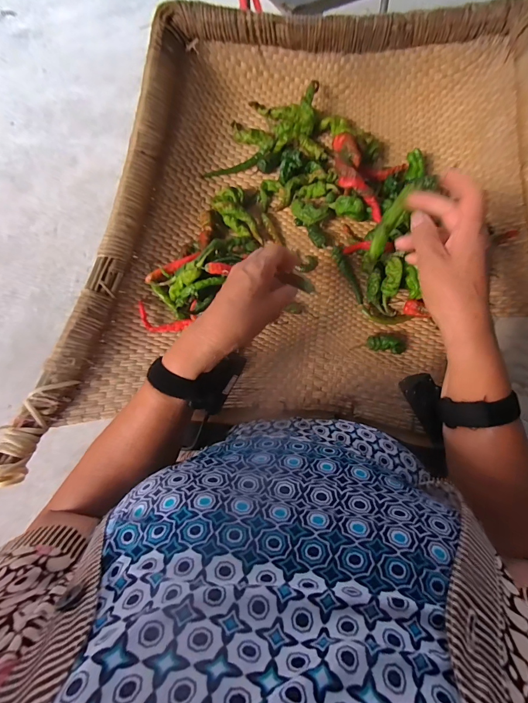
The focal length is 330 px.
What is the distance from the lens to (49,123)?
4.737ft

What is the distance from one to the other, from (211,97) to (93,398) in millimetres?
509

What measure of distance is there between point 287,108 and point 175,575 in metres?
0.64

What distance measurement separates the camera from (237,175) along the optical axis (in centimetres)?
56.2

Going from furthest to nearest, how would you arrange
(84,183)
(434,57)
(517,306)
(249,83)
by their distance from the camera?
(84,183) → (249,83) → (434,57) → (517,306)

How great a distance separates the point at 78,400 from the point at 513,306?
0.56 metres

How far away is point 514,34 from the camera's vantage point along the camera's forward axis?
41.1 centimetres

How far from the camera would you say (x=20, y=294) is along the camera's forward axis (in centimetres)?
111.0

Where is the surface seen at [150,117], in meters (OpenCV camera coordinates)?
(-0.160, -0.342, 0.491)

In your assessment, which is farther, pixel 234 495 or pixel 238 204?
pixel 238 204

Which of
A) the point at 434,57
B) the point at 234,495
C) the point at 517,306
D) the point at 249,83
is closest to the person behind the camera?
the point at 234,495

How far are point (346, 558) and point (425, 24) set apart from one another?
66.0cm

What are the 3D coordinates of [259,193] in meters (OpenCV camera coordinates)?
(-0.002, -0.260, 0.538)

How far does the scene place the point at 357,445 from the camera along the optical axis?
1.073 ft

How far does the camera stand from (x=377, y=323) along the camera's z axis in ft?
1.51

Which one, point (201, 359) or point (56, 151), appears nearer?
point (201, 359)

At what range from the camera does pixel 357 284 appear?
48.5 cm

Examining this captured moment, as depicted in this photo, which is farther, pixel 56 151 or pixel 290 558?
pixel 56 151

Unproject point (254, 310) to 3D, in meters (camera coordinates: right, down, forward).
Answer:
(-0.006, -0.040, 0.322)

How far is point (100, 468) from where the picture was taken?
318 millimetres

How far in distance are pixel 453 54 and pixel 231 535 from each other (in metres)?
0.70

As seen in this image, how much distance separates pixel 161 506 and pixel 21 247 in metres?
1.30

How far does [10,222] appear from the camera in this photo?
1.27m
